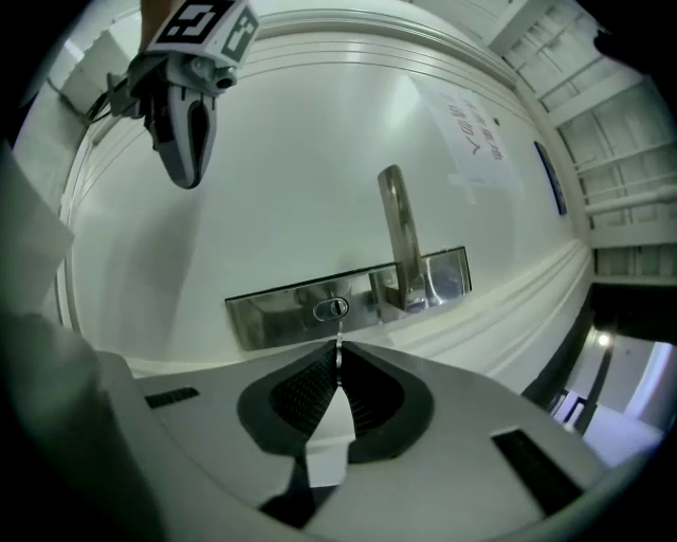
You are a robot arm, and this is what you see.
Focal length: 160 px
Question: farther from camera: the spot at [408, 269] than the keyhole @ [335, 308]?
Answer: No.

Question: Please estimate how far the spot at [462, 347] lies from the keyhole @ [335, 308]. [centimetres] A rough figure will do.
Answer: ~18 cm.

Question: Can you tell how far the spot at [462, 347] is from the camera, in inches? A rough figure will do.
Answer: ~7 in.

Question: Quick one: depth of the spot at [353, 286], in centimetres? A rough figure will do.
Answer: ~19 cm.

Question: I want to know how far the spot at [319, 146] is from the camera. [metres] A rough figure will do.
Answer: ~0.19 m.

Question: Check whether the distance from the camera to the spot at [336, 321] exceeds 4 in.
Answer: Yes.

